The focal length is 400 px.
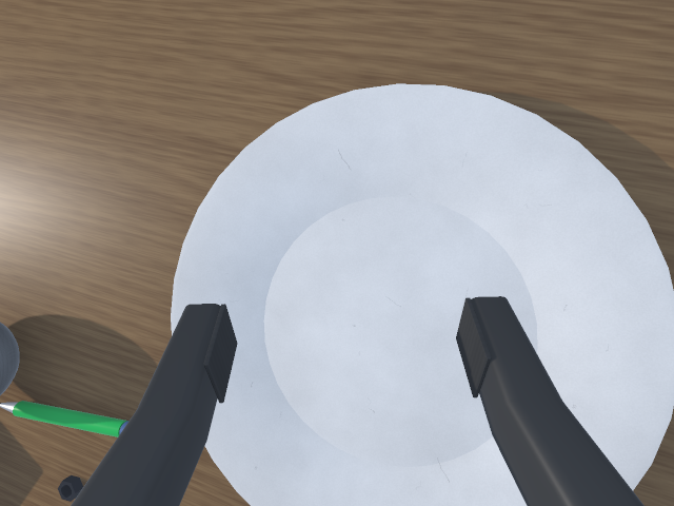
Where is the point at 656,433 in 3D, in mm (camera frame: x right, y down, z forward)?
(137, 77, 172)

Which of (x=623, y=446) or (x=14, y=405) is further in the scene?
(x=14, y=405)

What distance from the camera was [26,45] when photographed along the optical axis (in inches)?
10.52

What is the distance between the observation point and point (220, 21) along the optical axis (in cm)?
23.1

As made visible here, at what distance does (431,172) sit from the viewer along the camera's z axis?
198 mm

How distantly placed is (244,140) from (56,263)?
0.518 feet

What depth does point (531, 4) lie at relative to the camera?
19.1 centimetres

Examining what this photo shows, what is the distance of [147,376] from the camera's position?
25.5 centimetres

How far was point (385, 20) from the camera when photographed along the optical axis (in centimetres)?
20.8

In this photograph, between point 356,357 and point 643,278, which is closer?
point 643,278

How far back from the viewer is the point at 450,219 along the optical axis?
0.658 feet

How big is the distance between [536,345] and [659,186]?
90mm

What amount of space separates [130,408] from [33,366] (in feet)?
0.270

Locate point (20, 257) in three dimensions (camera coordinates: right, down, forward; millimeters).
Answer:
(-219, 3, 277)

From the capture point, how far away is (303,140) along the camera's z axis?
208mm

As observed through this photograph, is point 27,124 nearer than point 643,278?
No

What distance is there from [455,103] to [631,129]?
80 millimetres
